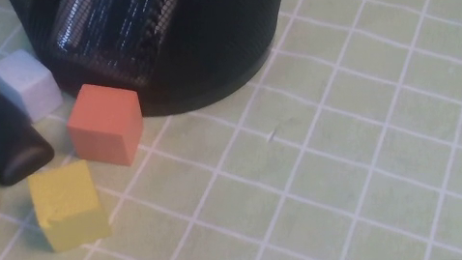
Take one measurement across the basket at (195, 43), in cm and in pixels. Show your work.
Actual size ≈ 17.0 cm
Edges: (27, 36), (274, 36)
Apparent size = 274 - 27 = 247 px
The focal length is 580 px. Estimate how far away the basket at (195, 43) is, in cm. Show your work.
Distance from the camera = focal length × actual size / apparent size = 580 × 17.0 / 247 = 39.9 cm
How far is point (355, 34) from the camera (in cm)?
45.7
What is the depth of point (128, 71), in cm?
38.7
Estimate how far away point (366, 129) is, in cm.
40.9
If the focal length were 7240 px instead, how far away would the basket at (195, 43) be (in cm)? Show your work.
Distance from the camera = focal length × actual size / apparent size = 7240 × 17.0 / 247 = 498.3 cm
